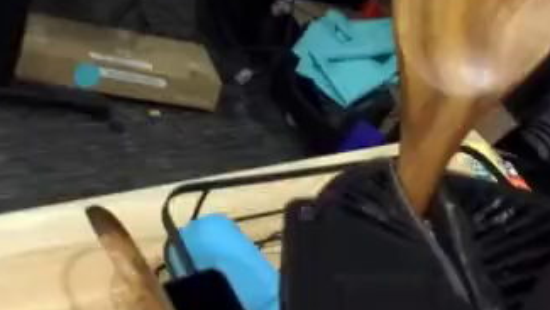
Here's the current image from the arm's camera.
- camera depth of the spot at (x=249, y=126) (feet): 7.3
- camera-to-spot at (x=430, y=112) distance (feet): 0.6
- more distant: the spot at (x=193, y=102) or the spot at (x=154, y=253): spot at (x=193, y=102)
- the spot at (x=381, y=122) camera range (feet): 7.2
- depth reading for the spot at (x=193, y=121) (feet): 6.9
